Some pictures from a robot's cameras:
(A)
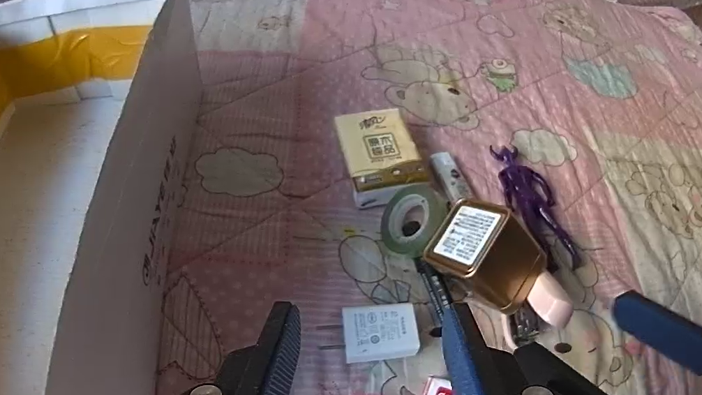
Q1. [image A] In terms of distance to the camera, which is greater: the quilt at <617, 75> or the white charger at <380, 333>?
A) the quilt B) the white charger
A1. A)

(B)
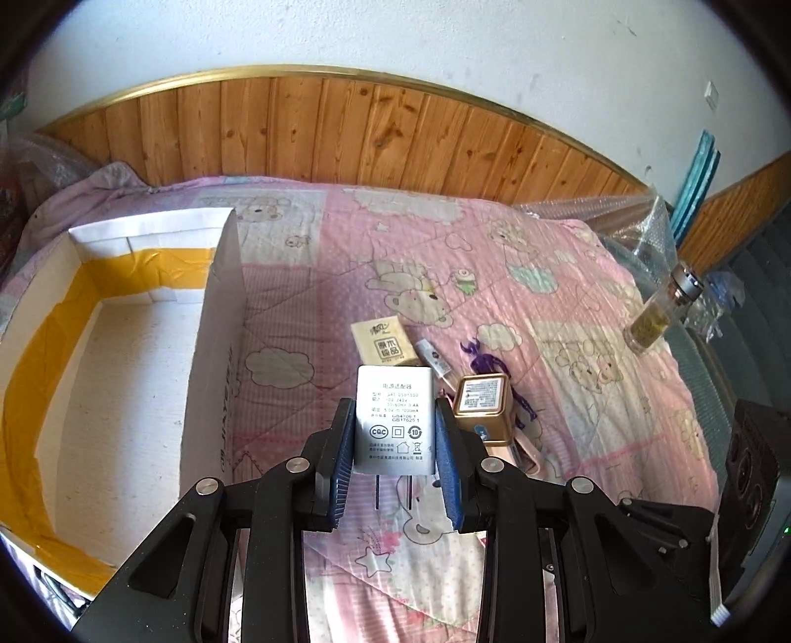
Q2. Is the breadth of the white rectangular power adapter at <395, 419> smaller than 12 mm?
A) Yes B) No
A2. B)

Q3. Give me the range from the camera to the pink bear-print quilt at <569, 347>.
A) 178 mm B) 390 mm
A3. B)

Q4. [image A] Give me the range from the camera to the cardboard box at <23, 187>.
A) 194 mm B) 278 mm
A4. B)

